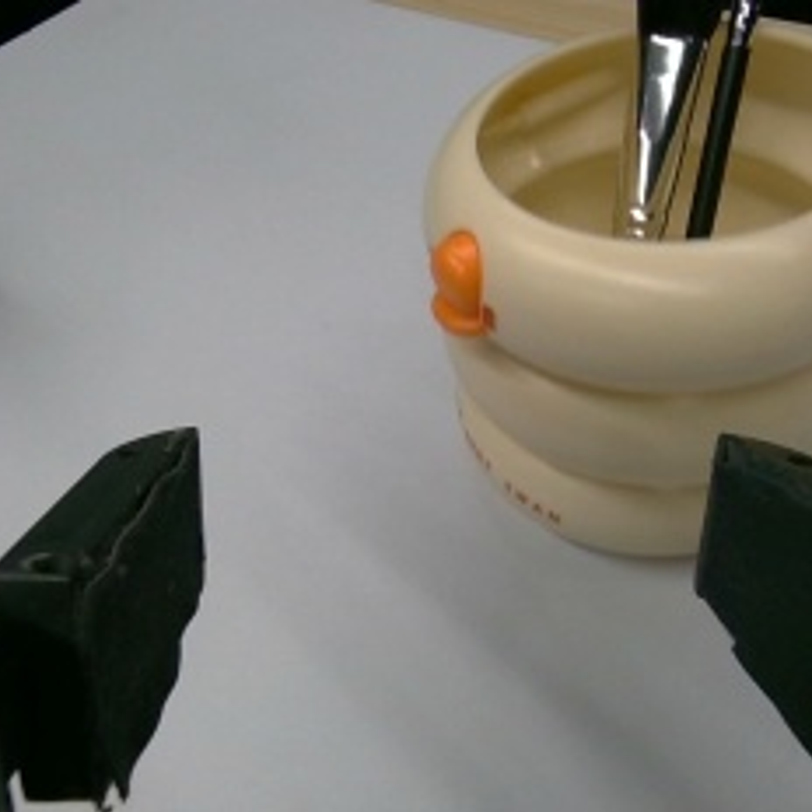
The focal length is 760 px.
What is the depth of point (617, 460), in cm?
16.4
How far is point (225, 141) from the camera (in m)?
0.378
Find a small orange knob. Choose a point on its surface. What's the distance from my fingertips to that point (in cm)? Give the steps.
Where the fingertips would meet: at (436, 478), depth ≈ 11.2 cm
Small orange knob: at (456, 285), depth ≈ 15.0 cm
Ahead = object depth - fingertip depth = 15.0 - 11.2 = 3.8 cm
Right of the fingertips ≈ 0.7 cm
Down from the fingertips ≈ -3.5 cm
Straight-line distance = √(ahead² + right² + down²) = √(3.8² + 0.7² + (-3.5)²) = 5.2 cm
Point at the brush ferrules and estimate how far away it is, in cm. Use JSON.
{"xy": [684, 110], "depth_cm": 16.8}
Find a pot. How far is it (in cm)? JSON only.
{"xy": [684, 288], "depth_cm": 13.1}
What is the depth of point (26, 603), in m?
0.066
